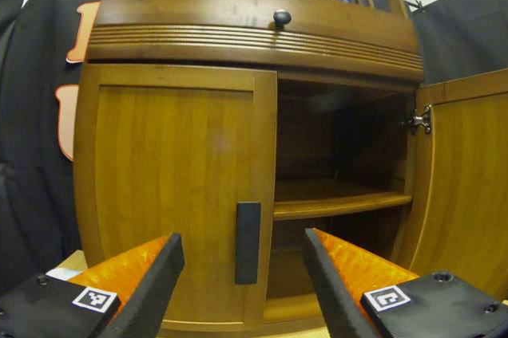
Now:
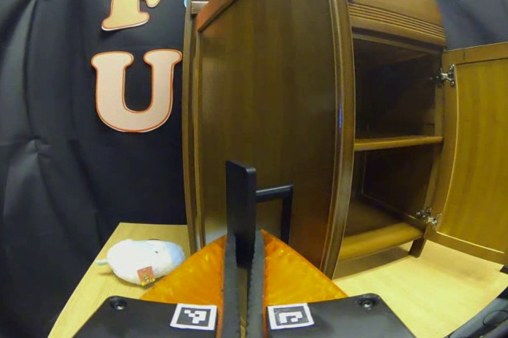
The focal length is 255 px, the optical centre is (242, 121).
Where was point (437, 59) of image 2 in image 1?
[410, 98]
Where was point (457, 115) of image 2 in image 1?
[431, 170]
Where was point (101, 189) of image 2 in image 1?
[63, 217]
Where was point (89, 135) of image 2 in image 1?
[52, 165]
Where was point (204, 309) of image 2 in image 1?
on the gripper
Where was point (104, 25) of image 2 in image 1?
[68, 56]
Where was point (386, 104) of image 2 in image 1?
[354, 150]
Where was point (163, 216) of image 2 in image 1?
hidden
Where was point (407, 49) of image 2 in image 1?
[364, 86]
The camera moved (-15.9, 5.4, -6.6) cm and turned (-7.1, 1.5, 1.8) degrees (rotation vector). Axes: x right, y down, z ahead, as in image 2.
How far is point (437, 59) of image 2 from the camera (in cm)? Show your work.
In image 1: (410, 98)
Lens distortion: too large to triangulate
Depth by eye ≈ 44.8 cm
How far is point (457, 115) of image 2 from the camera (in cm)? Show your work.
In image 1: (431, 170)
Lens distortion: too large to triangulate
Depth by eye ≈ 40.1 cm
